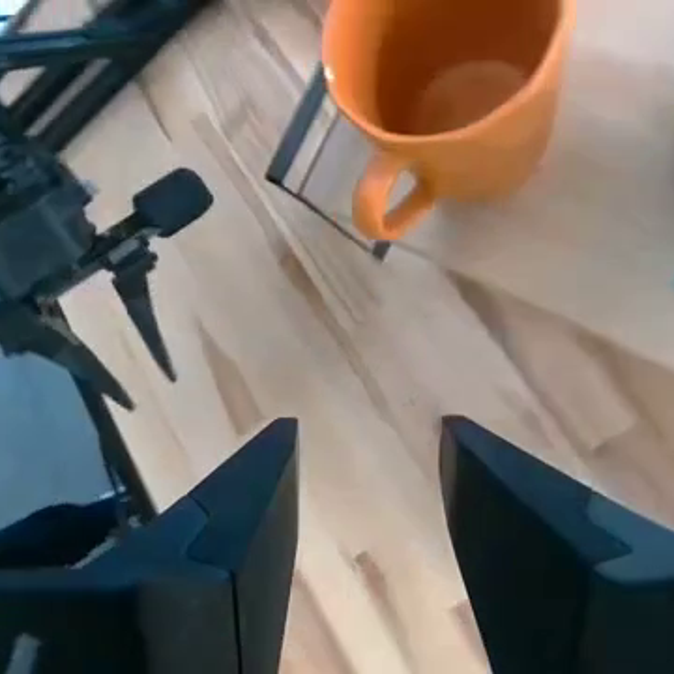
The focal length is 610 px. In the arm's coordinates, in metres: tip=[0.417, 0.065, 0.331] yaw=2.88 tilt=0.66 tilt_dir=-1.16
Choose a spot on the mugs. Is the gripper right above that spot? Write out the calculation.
Mugs: pixel (446, 85)
Where the gripper would land: (552, 429)
Offset right in the image ≈ -0.024 m
Offset up in the image ≈ 0.161 m
Image right, in the arm's axes = (cos(yaw), sin(yaw)) = (cos(2.88), sin(2.88)) = (-0.966, 0.259)
Image up, in the arm's axes = (-sin(yaw), cos(yaw)) = (-0.259, -0.966)
Move = offset right × image right + offset up × image up = -0.024 × (-0.966, 0.259) + 0.161 × (-0.259, -0.966) = (-0.019, -0.162) m
Goal = tip + move = (0.417, 0.065) + (-0.019, -0.162) = (0.398, -0.097) m
Distance to move = √((-0.019)² + (-0.162)²) = 0.163 m
Lined up (within 0.02 m)? 0.163 ≥ 0.02, so no
